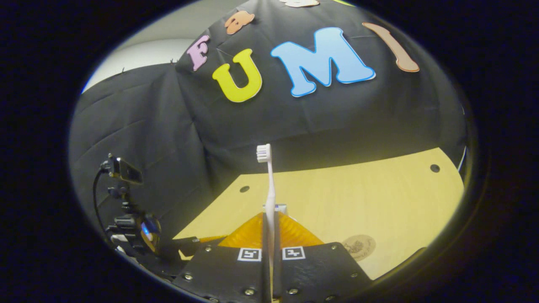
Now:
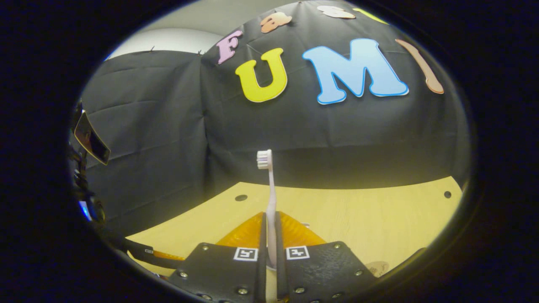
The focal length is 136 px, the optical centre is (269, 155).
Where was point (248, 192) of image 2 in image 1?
[249, 182]
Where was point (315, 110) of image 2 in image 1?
[291, 102]
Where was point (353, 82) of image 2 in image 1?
[320, 73]
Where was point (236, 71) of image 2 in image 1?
[213, 76]
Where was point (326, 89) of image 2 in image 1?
[297, 83]
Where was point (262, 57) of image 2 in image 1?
[233, 60]
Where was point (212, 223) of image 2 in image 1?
[227, 214]
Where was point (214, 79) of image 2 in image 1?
[194, 86]
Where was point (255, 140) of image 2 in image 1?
[245, 136]
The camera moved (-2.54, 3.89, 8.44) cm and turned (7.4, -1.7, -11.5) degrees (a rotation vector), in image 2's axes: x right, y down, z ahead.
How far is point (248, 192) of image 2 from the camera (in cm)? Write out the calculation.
Match in image 1: (249, 182)
Lens distortion: too large to triangulate
Estimated depth ≈ 56.9 cm
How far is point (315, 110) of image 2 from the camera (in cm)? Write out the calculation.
Match in image 1: (291, 102)
Lens distortion: too large to triangulate
Estimated depth ≈ 46.8 cm
